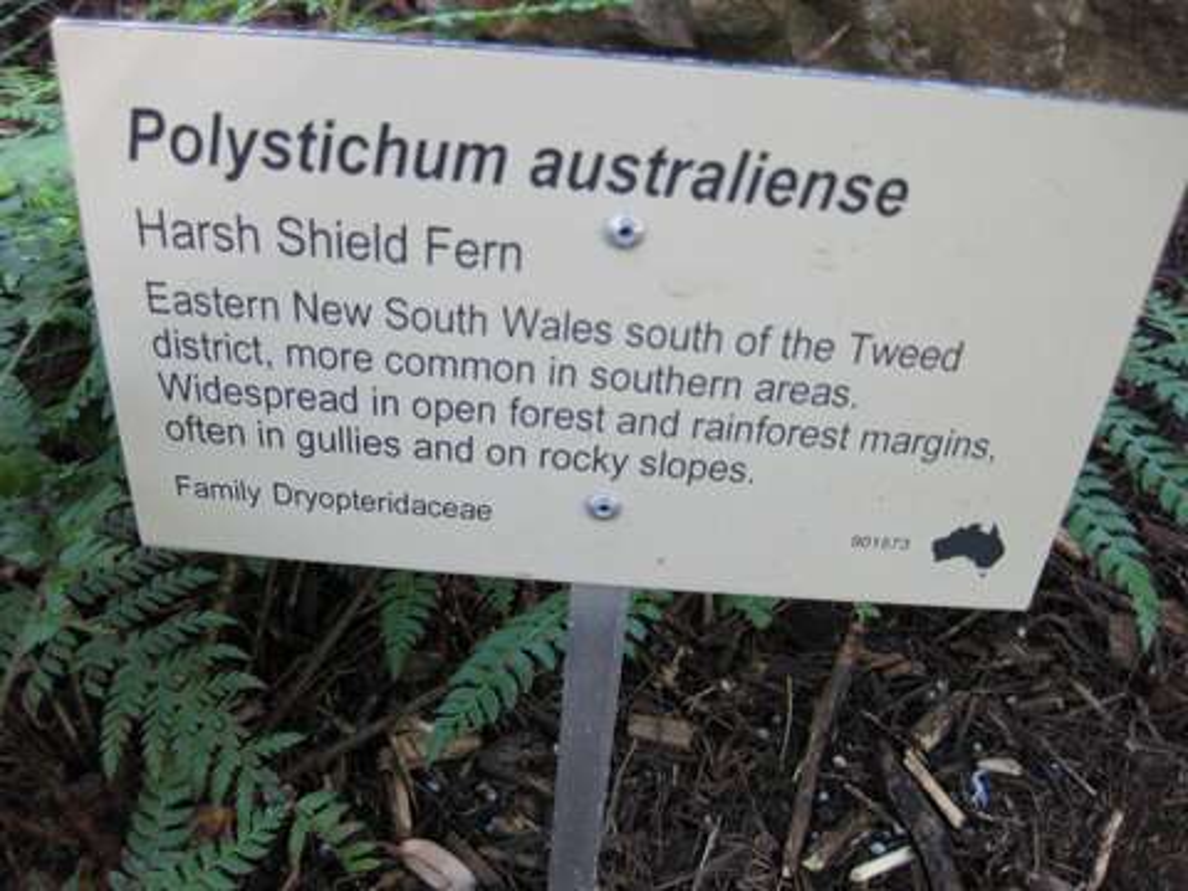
Tell me how long the black australia map icon is, end to end. In cm, please. Reply in plain English.
=> It comes to about 1.3 cm.
Which has the lower depth value, the wood chip near (817, 748) or the black australia map icon? Reply in plain English.
=> Pretty sure it's the black australia map icon.
